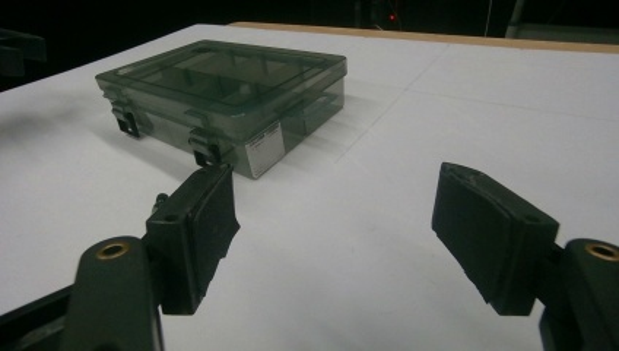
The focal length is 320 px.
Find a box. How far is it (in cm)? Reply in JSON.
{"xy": [260, 98], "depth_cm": 21.4}
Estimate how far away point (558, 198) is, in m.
0.186
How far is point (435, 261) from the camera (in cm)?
16.1
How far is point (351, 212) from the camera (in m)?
0.194
